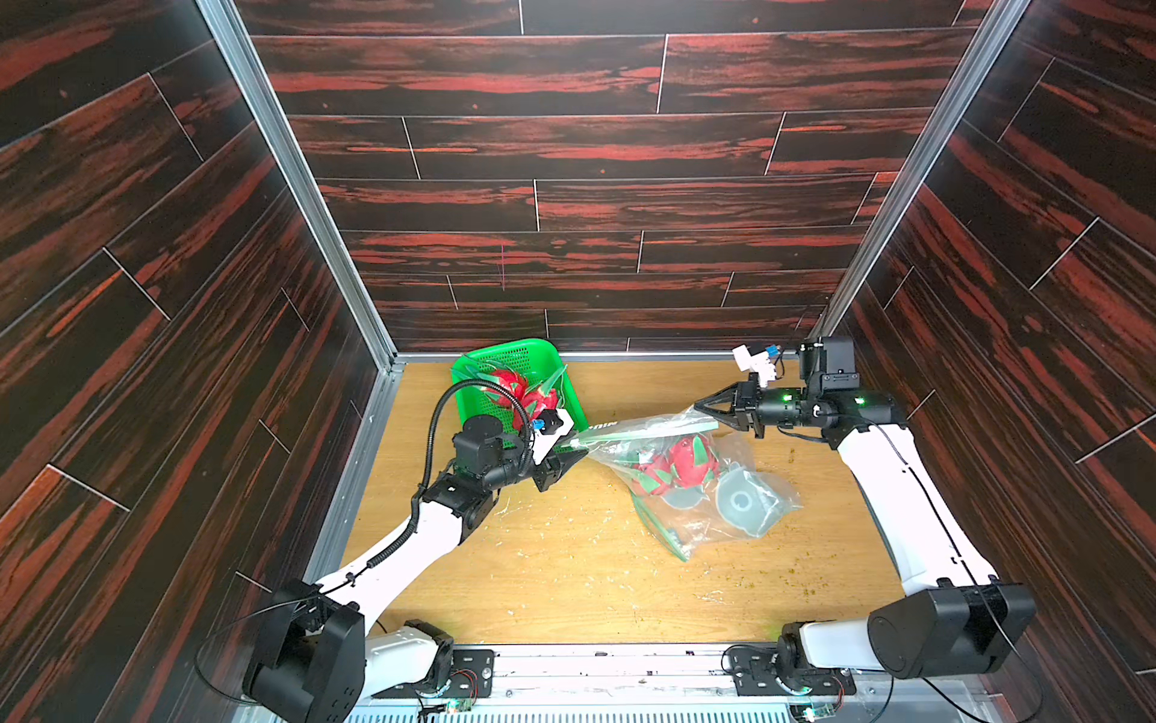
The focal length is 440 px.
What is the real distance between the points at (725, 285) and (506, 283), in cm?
53.4
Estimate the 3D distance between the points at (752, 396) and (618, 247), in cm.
51.2
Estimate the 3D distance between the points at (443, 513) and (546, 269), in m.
0.646
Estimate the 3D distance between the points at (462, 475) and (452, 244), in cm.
59.3
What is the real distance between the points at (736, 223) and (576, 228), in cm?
34.3
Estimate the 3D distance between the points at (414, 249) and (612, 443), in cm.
63.9
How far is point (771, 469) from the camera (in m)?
1.006
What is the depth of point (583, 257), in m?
1.012
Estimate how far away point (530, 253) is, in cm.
98.8
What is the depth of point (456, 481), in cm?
64.1
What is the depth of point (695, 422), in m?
0.702
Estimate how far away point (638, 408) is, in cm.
111.9
